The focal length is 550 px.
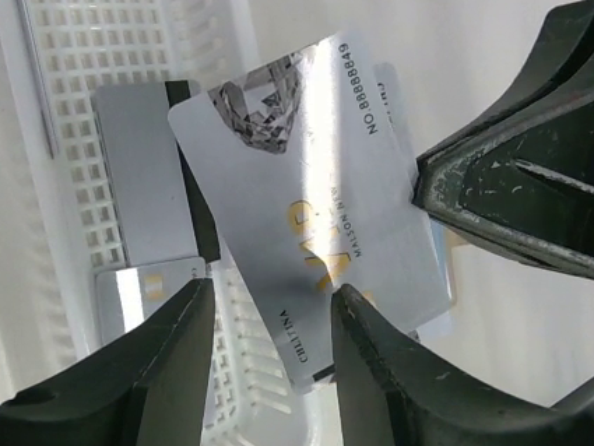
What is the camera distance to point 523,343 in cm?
46.3

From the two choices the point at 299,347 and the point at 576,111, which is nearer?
the point at 299,347

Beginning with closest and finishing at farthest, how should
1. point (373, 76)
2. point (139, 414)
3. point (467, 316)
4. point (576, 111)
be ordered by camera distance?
point (139, 414) → point (373, 76) → point (576, 111) → point (467, 316)

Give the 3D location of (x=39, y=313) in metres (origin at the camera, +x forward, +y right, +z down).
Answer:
(0.223, -0.108, 0.038)

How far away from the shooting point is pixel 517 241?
0.558ft

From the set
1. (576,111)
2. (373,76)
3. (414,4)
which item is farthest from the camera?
(414,4)

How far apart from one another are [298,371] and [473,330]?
0.294 meters

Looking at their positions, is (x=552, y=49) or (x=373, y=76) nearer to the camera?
(x=373, y=76)

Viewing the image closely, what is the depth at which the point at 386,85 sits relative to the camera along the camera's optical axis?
147mm

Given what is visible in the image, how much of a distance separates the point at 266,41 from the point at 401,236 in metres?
0.183

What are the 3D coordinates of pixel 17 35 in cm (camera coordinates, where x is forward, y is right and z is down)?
(18.4, -9.7, -6.5)

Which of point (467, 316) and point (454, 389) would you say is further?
point (467, 316)

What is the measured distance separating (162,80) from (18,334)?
0.432 ft

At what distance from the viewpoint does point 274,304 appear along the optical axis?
0.150 m

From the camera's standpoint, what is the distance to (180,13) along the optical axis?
0.262m

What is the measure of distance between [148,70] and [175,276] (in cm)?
9.8

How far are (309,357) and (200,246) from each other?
124mm

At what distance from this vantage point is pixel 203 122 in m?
0.133

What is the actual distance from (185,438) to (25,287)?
144mm

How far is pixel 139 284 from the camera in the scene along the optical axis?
246 mm

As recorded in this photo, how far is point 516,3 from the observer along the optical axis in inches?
18.24

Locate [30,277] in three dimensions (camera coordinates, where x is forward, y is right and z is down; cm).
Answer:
(22.1, -11.1, 2.3)

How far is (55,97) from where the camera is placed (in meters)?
0.228
